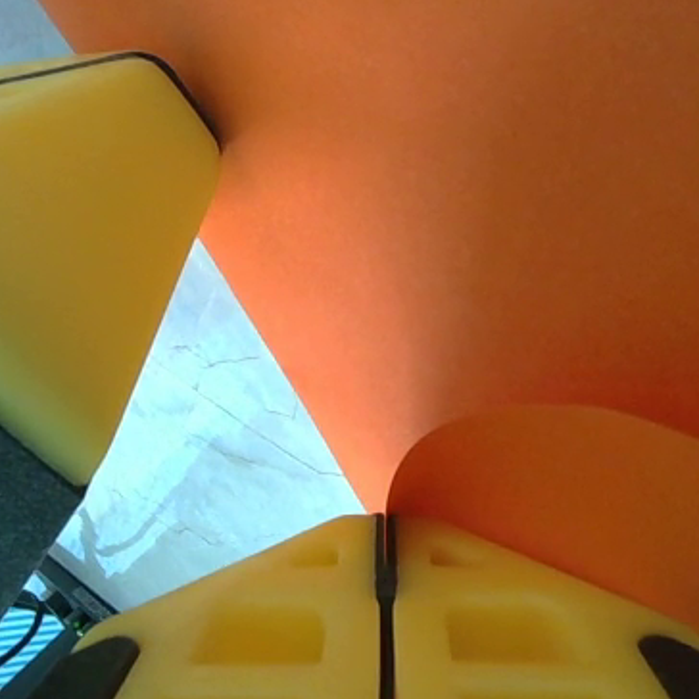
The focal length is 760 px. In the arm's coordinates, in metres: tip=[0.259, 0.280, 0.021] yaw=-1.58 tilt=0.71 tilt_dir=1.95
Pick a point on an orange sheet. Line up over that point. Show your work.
Orange sheet: pixel (603, 104)
Spot straight below the gripper: (445, 485)
Offset right in the picture ~ 0.012 m
Offset up in the picture ~ 0.061 m
Picture right, in the arm's axes = (cos(yaw), sin(yaw)) = (cos(-1.58), sin(-1.58)) = (-0.009, -1.000)
Picture up, in the arm's axes = (-sin(yaw), cos(yaw)) = (1.000, -0.009)
Move = offset right * picture right + offset up * picture up = 0.012 * (-0.009, -1.000) + 0.061 * (1.000, -0.009) = (0.061, -0.013) m
Target = tip + move = (0.259, 0.280) + (0.061, -0.013) = (0.320, 0.267) m
Distance to move = sqrt(0.061**2 + (-0.013)**2) = 0.062 m
Lined up before the move (within 0.02 m)? 0.062 >= 0.02, so no
